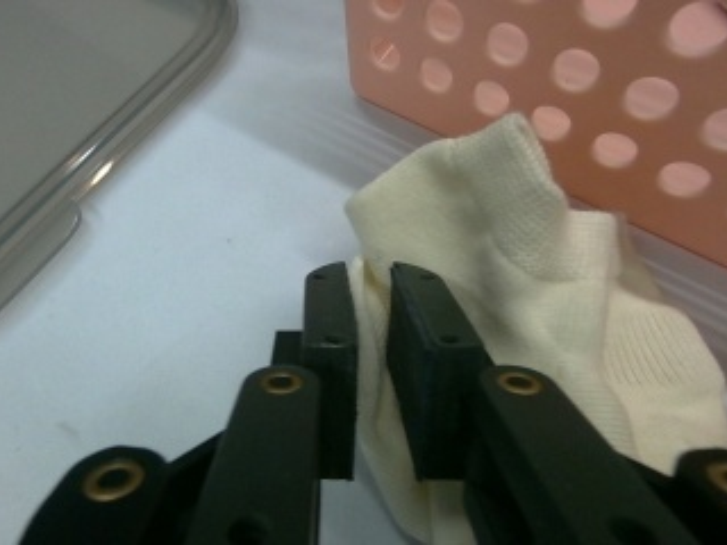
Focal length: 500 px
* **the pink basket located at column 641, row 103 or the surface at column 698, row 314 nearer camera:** the pink basket located at column 641, row 103
